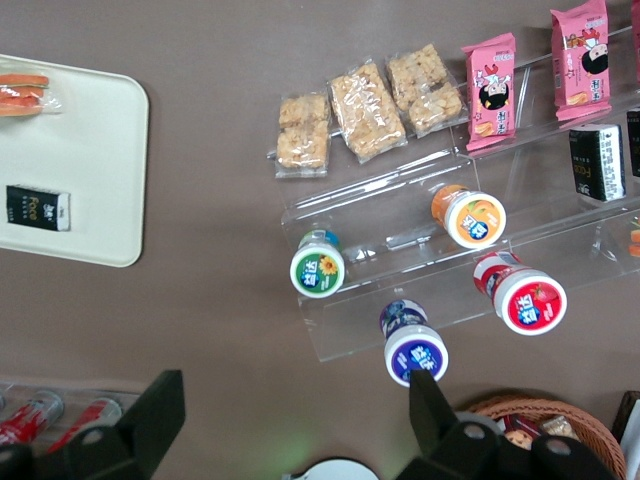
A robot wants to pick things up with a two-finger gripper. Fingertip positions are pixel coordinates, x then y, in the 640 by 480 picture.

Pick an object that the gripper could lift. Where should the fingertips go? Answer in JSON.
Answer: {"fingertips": [[429, 231], [504, 202]]}

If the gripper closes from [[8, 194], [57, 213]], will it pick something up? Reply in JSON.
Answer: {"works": false, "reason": "finger_hits_object"}

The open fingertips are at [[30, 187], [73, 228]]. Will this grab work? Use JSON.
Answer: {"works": false, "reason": "finger_hits_object"}

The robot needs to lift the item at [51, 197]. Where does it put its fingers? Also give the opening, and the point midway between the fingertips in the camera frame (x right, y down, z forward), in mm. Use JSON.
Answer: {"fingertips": [[44, 231], [45, 180]], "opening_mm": 75, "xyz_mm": [-400, -49, 547]}

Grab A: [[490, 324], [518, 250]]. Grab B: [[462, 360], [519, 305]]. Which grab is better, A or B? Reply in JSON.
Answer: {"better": "A", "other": "finger_hits_object"}

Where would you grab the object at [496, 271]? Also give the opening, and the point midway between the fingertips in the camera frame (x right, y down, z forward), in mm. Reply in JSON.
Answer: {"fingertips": [[489, 322], [547, 261]], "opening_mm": 76, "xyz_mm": [178, 48, 353]}

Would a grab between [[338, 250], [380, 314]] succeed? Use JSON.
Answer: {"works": false, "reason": "finger_hits_object"}

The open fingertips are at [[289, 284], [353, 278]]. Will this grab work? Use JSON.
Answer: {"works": true}

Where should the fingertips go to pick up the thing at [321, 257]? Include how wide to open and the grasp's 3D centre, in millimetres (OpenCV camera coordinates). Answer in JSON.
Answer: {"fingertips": [[284, 258], [353, 268]], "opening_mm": 75, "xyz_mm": [-6, 25, 415]}

